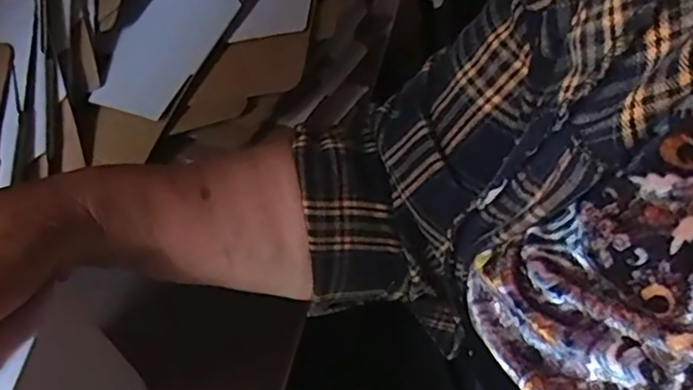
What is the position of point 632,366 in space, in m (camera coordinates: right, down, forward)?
(0.090, 0.054, 0.195)

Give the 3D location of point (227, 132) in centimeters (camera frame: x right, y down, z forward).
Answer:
(-9.2, -4.8, 45.2)

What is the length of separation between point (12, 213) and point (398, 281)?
0.198 meters

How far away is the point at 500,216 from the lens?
0.252 meters

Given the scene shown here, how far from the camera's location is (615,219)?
0.679ft

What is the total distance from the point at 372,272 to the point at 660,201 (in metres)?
0.160

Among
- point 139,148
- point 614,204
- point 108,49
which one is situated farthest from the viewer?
point 108,49

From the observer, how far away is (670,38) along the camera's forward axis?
0.613 feet

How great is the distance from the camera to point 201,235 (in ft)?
0.911

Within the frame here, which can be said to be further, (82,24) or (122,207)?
(82,24)

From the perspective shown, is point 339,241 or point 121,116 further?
point 121,116

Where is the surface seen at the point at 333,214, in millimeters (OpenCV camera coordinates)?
(-7, 10, 303)

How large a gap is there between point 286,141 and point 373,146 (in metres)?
0.048

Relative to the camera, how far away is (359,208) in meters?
0.308

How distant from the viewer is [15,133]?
42.3 cm

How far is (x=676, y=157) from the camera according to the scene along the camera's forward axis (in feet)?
0.632

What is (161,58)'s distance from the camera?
497mm

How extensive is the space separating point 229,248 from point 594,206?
163 millimetres

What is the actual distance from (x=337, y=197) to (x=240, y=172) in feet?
0.169

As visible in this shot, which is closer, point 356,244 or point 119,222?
point 119,222

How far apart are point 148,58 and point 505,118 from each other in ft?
1.135

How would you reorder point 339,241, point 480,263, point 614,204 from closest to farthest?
point 614,204, point 480,263, point 339,241

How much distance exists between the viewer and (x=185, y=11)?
1.680ft
